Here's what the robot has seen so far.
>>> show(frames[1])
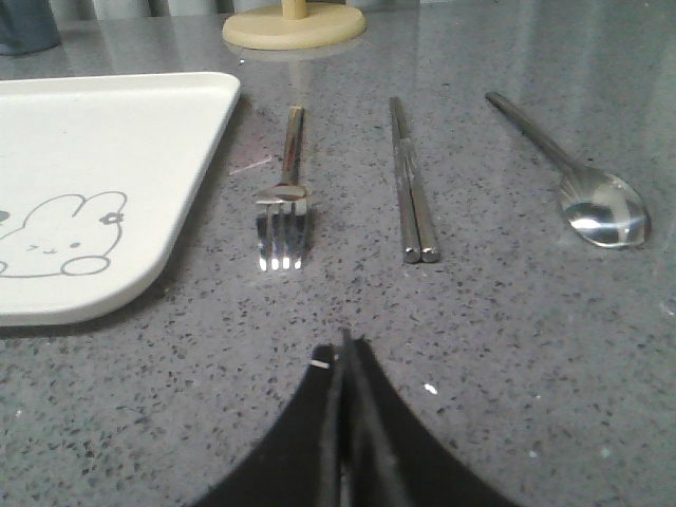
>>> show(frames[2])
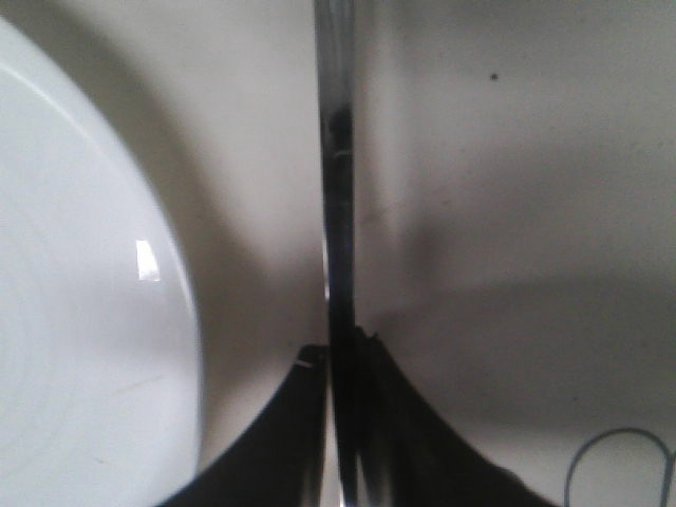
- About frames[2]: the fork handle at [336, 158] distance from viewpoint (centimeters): 12.1
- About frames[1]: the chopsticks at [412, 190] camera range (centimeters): 26.5
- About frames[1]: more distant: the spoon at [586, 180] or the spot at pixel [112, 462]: spoon at [586, 180]
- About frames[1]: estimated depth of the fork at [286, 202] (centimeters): 24.0
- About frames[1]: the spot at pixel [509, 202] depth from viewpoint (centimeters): 25.5
